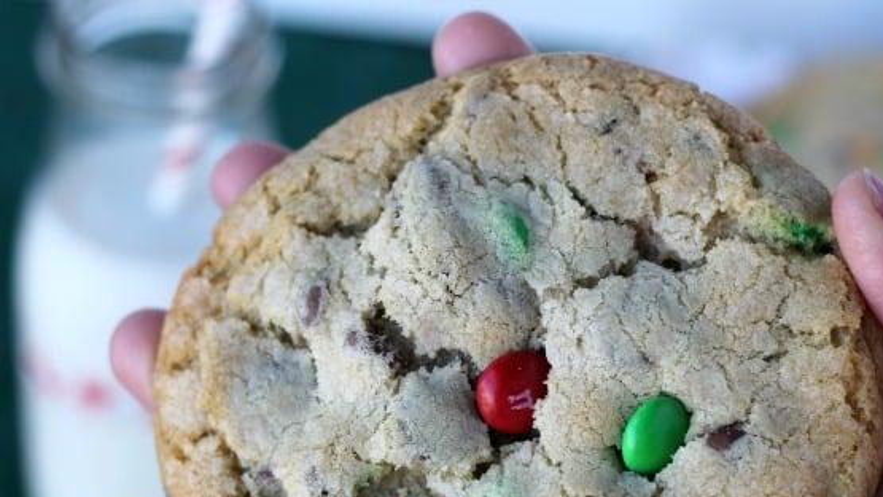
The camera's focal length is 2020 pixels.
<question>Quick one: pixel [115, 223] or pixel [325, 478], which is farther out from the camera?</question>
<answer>Pixel [115, 223].</answer>
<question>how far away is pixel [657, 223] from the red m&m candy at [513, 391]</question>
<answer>Roughly 3.7 cm.</answer>
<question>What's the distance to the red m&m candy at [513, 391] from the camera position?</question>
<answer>Roughly 31.3 cm.</answer>
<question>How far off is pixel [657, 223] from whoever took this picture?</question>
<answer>Roughly 32.4 cm.</answer>
